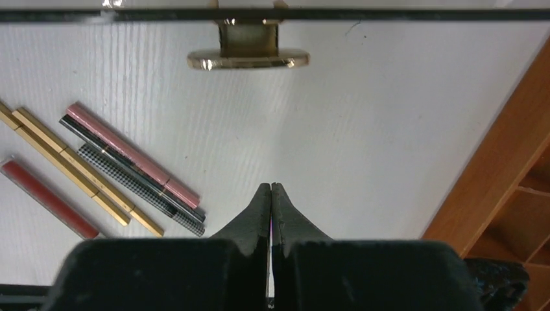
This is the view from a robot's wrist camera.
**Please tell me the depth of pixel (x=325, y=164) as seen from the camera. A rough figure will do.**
27 cm.

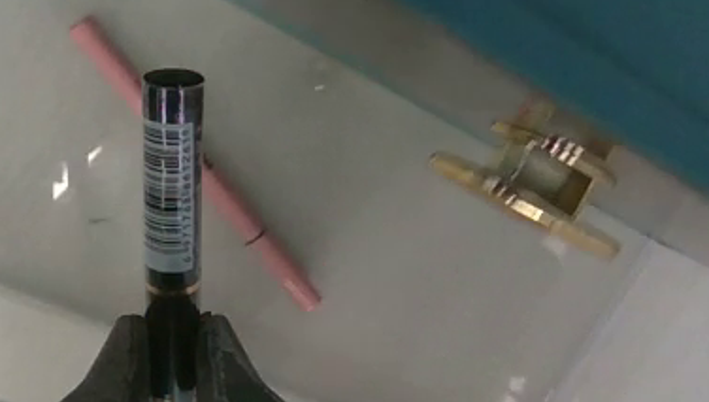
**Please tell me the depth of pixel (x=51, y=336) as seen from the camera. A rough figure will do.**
27 cm.

